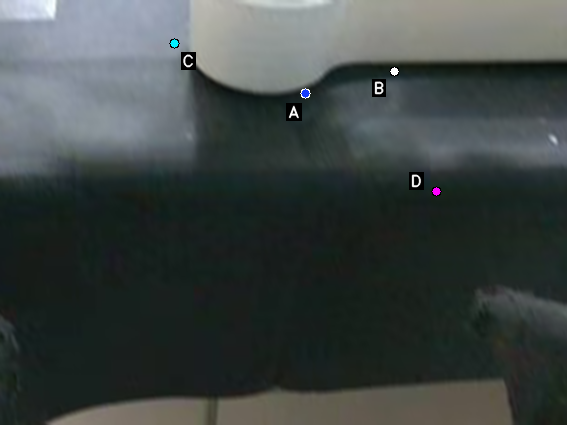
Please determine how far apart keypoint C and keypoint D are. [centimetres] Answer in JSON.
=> {"result_cm": 11.0}
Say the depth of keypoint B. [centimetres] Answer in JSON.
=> {"result_cm": 28.2}
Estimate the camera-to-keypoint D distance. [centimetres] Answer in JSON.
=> {"result_cm": 24.7}
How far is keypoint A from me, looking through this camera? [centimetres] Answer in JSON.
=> {"result_cm": 26.5}
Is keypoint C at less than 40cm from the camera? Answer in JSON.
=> {"result": true}
